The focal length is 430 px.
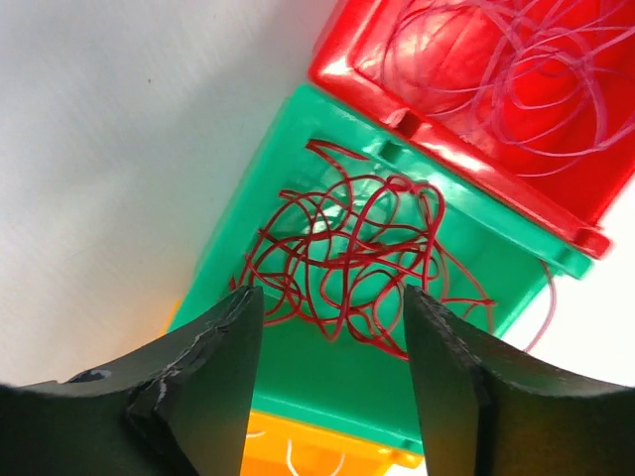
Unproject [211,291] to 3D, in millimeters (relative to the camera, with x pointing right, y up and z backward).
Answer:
(-36, -18, -151)

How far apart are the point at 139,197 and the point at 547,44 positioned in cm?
21.2

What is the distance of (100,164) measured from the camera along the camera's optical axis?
0.20m

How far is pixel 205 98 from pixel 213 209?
5.4 centimetres

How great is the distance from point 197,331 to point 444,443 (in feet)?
0.20

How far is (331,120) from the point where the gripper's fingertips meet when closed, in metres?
0.06

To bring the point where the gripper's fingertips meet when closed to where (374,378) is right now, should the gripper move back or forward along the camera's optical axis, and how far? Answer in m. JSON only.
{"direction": "forward", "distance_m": 0.068}

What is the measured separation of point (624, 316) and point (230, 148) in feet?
0.99

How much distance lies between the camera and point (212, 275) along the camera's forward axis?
0.15m

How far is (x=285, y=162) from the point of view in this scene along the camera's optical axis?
0.14 meters

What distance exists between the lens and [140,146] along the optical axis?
0.665ft

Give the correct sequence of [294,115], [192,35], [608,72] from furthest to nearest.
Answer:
[608,72] → [192,35] → [294,115]

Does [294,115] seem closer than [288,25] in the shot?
Yes

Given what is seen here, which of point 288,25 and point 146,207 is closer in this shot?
point 288,25

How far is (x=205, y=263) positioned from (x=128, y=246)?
95 millimetres

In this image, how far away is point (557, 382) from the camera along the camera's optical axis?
0.07m

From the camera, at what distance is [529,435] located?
52 mm

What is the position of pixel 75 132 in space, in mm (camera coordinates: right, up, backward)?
(-108, 47, -196)

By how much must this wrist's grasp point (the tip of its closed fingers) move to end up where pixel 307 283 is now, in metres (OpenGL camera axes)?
(-0.011, -0.004, -0.079)

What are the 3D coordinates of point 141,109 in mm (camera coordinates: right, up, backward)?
(-79, 57, -196)

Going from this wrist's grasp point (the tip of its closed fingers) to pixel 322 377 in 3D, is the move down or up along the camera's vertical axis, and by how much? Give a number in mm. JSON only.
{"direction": "down", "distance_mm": 45}

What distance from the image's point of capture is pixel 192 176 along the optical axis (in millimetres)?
213

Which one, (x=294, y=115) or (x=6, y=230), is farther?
(x=6, y=230)

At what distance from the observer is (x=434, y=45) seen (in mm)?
198

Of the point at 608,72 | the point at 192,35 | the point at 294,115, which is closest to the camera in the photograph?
the point at 294,115

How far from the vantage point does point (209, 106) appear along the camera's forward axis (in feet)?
0.66

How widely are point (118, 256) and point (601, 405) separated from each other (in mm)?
225
